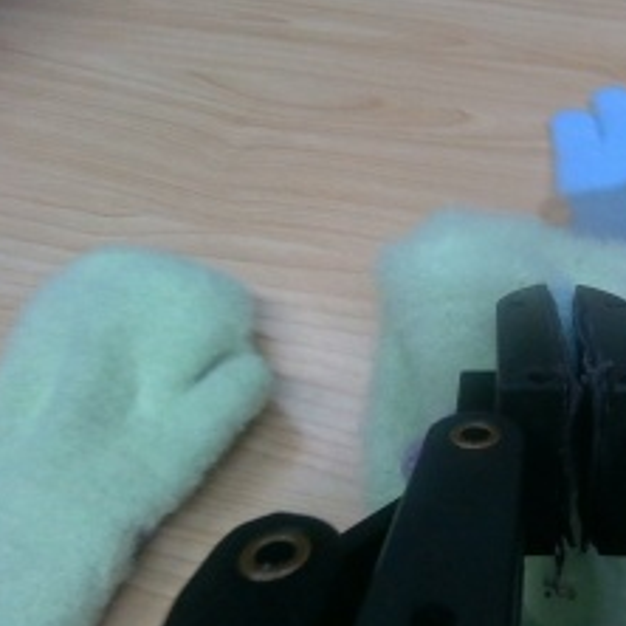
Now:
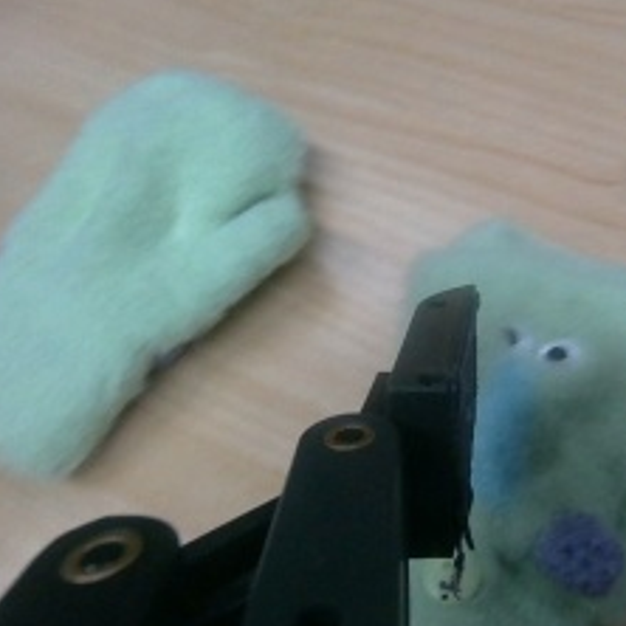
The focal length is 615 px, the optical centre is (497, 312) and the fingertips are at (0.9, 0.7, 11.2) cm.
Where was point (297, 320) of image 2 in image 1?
[272, 467]
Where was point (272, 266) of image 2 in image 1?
[245, 421]
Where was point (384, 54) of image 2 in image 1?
[305, 200]
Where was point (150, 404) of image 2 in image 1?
[140, 581]
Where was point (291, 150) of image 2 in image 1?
[242, 306]
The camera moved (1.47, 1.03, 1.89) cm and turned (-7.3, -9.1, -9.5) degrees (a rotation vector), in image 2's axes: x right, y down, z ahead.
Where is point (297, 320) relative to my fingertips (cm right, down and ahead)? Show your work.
Same point in image 1: (272, 467)
Lens distortion: small
Corrected for the turn = (272, 467) rotated by (7.3, 9.1, 9.5) degrees = (366, 352)
Disparity in x = 366 - 297 = 69 px
Pixels from centre = 366 - 497 = -131 px
Depth = (focal length * move right - pixels from centre * move ahead) / disparity = (615 * 1.47 - (-131) * 1.89) / 69 = (904.05 - (-247.59)) / 69 = 1151.64 / 69 = 16.7 cm
Right of the camera = (x - centre x) * depth / focal length = (297 - 497) * 16.7 / 615 = -5.4 cm
Down from the camera = (y - centre y) * depth / focal length = (320 - 312) * 16.7 / 615 = 0.2 cm
From the fingertips = (right, down, depth) - fingertips = (-5.4, 0.2, 16.7) - (0.9, 0.7, 11.2) = (-6.3, -0.5, 5.5) cm
Between the fingers? no
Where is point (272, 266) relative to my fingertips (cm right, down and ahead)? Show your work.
Same point in image 1: (245, 421)
Lens distortion: small
Corrected for the turn = (245, 421) rotated by (7.3, 9.1, 9.5) degrees = (347, 306)
Disparity in x = 347 - 272 = 75 px
Pixels from centre = 347 - 497 = -150 px
Depth = (focal length * move right - pixels from centre * move ahead) / disparity = (615 * 1.47 - (-150) * 1.89) / 75 = (904.05 - (-283.5)) / 75 = 1187.55 / 75 = 15.8 cm
Right of the camera = (x - centre x) * depth / focal length = (272 - 497) * 15.8 / 615 = -5.8 cm
Down from the camera = (y - centre y) * depth / focal length = (266 - 312) * 15.8 / 615 = -1.2 cm
From the fingertips = (right, down, depth) - fingertips = (-5.8, -1.2, 15.8) - (0.9, 0.7, 11.2) = (-6.7, -1.9, 4.6) cm
Between the fingers? no
